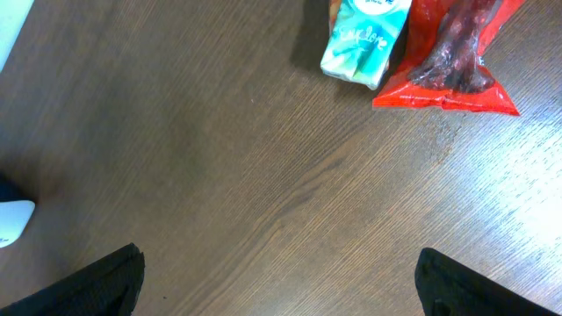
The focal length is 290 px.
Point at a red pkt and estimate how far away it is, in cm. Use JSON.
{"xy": [442, 78], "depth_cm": 22.1}
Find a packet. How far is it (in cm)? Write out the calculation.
Location: (367, 23)
Edges: (330, 25), (394, 45)
Size in the image = sqrt((394 - 330)^2 + (45 - 25)^2) = 67 px
True size: about 5.6 cm
Depth = focal length * true size / size in the image = 290 * 5.6 / 67 = 24.2 cm
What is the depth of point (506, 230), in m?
0.271
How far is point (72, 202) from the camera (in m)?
0.384
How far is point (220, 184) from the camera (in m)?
0.331
